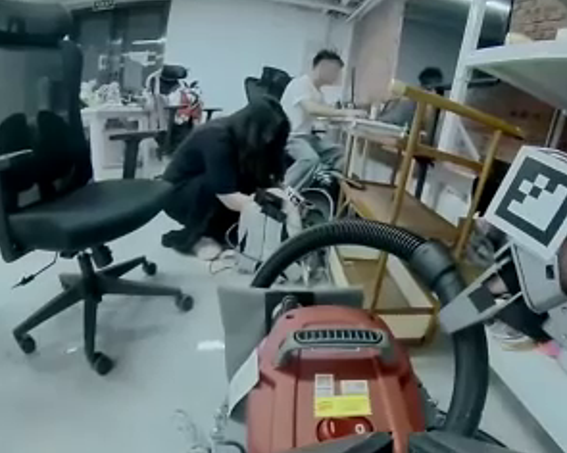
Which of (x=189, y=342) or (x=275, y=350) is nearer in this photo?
(x=275, y=350)

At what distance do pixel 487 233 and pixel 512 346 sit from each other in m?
0.439

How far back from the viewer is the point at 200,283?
133.4 cm

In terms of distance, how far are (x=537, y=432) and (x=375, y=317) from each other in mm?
662

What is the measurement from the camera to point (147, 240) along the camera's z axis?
5.910 feet

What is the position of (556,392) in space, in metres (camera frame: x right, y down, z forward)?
(0.659, 0.407, 0.424)

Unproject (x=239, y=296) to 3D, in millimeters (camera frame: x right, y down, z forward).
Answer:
(-82, 121, 530)

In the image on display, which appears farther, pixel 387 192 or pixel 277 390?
pixel 387 192

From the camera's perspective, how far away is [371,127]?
198.9 cm

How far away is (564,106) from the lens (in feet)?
2.693

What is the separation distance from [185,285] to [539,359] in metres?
1.387

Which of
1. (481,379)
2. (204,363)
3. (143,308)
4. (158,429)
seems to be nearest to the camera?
(481,379)

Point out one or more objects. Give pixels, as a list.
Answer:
- black office chair (66, 187)

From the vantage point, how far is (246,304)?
0.525 metres

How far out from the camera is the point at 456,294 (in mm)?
252

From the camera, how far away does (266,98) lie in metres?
1.468

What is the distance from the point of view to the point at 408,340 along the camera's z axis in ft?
2.832

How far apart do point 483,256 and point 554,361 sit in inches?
17.17
